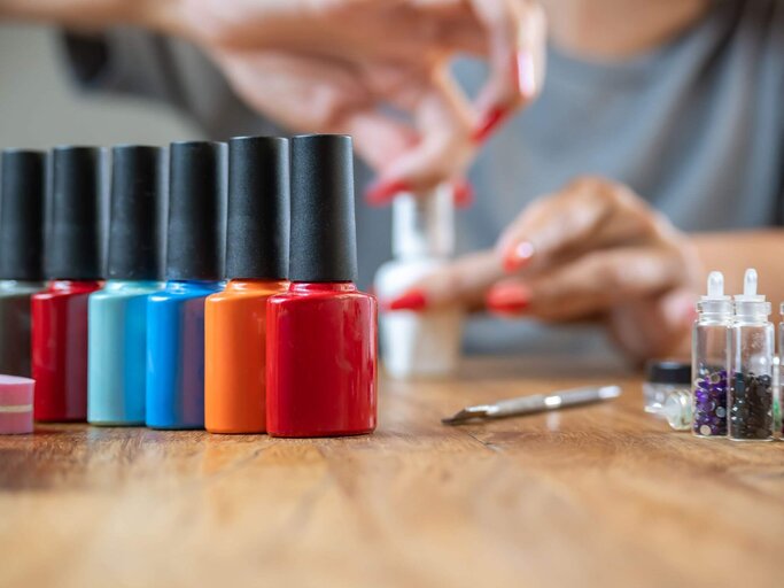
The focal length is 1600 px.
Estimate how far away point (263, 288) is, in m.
0.415
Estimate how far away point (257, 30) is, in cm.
65.5
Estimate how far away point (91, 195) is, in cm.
44.9
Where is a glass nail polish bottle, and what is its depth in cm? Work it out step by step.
Pixel: (321, 306)
Edges: (321, 136), (321, 434)
Size in pixels = 434 - 136 = 298 px
Real size ≈ 7.6 cm
Distance = focal length × real size / size in pixels = 1600 × 7.6 / 298 = 40.8 cm
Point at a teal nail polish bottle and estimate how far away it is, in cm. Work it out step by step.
Pixel: (126, 289)
Edges: (110, 423), (142, 147)
Size in pixels = √((142 - 110)² + (423 - 147)²) = 278 px
Real size ≈ 7.6 cm
Distance = focal length × real size / size in pixels = 1600 × 7.6 / 278 = 43.7 cm
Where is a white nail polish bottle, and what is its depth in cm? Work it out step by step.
Pixel: (408, 268)
Edges: (417, 376), (421, 196)
Size in pixels = √((421 - 417)² + (376 - 196)²) = 180 px
Real size ≈ 7.2 cm
Distance = focal length × real size / size in pixels = 1600 × 7.2 / 180 = 64.0 cm
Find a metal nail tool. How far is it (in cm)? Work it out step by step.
Pixel: (535, 404)
Edges: (441, 420), (620, 388)
Size in pixels = √((620 - 441)² + (420 - 388)²) = 182 px
Real size ≈ 5.4 cm
Distance = focal length × real size / size in pixels = 1600 × 5.4 / 182 = 47.5 cm
